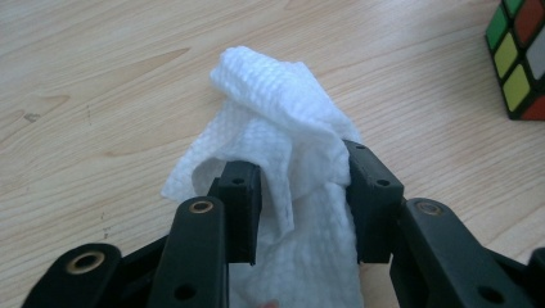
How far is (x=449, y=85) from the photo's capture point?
0.424 ft

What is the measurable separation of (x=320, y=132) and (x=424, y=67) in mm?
86

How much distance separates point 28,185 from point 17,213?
14 millimetres

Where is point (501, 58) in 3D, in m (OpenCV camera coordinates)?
(0.103, -0.043, 0.124)

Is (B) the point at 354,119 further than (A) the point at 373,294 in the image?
Yes

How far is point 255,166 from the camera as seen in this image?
0.082m

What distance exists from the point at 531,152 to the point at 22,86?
10.29 inches

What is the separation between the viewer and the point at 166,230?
11.2 centimetres

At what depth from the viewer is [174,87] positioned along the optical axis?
0.491ft

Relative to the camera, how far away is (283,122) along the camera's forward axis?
0.090 meters

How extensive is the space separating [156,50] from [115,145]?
0.066 m

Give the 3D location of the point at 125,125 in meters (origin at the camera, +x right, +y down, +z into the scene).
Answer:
(-0.075, -0.015, 0.141)

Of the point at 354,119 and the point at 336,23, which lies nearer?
the point at 354,119

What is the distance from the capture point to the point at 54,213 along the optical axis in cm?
12.2

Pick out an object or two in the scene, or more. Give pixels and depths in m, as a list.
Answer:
- white wipe [276,116]: 0.091 m

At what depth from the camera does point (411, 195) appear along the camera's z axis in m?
0.107

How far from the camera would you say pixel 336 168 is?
0.271 ft

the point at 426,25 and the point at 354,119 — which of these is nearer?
the point at 354,119
